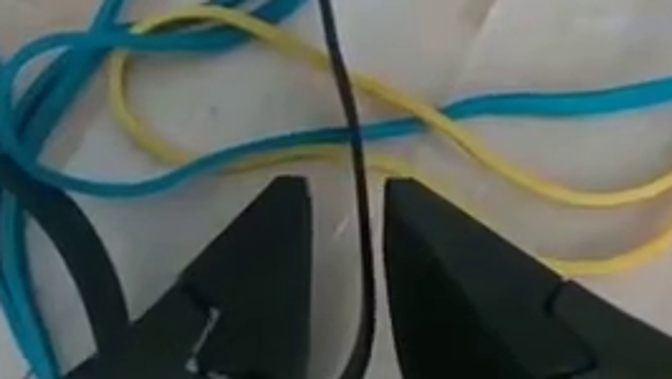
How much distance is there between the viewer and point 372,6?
13.3 centimetres

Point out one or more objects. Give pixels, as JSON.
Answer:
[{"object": "black rubber band", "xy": [362, 195]}]

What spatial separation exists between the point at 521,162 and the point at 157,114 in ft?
0.188

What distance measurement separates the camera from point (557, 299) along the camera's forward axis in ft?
0.250

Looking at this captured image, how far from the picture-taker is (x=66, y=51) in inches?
4.90

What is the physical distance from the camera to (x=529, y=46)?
13.5 cm

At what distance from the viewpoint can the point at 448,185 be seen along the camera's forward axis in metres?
0.130

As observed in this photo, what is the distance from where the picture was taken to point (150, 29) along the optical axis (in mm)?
126

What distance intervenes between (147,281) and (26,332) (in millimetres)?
18

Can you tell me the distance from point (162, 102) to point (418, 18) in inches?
1.71

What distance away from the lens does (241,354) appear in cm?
6.3

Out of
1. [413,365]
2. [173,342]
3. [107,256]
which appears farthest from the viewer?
[107,256]

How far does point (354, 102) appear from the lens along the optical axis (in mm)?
130

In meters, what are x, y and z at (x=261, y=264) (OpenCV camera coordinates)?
(-0.007, 0.007, 0.079)

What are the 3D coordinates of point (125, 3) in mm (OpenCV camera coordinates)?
(-34, -30, 128)

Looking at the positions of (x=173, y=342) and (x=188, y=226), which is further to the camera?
(x=188, y=226)

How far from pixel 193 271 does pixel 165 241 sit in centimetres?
4.8

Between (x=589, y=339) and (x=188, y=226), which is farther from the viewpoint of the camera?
(x=188, y=226)
